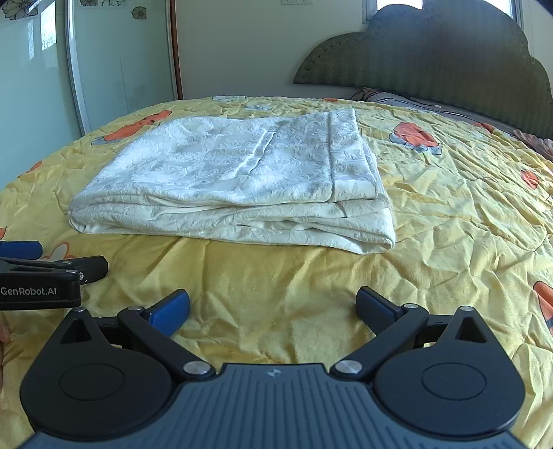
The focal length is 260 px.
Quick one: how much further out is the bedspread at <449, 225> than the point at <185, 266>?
1.1 inches
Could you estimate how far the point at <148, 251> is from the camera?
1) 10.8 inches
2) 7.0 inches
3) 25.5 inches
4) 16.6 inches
2) 7.0 inches
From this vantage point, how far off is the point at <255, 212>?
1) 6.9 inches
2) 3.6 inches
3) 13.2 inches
1) 6.9 inches
